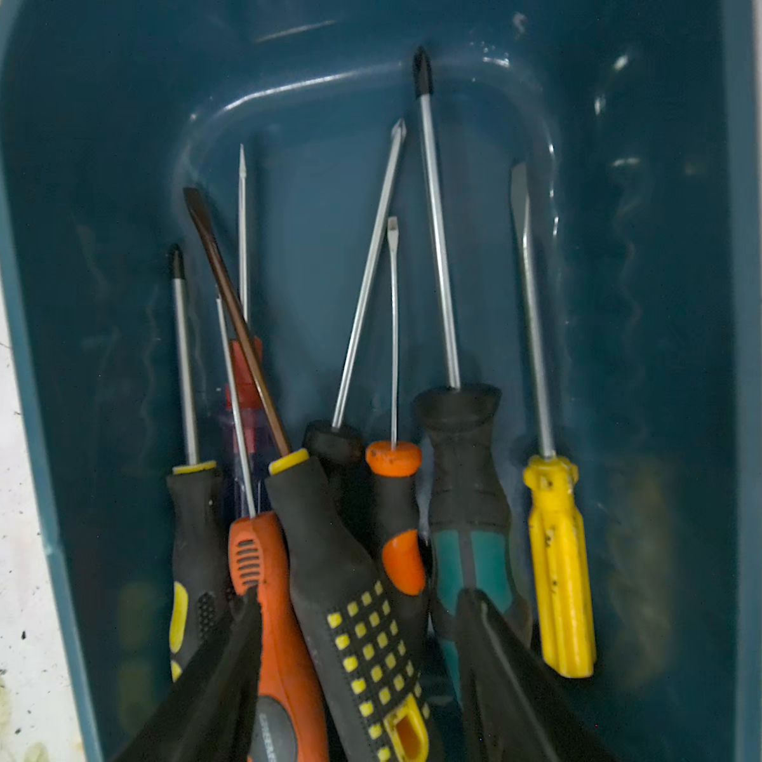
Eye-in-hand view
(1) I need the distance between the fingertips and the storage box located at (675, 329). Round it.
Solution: About 0.10 meters from the storage box located at (675, 329).
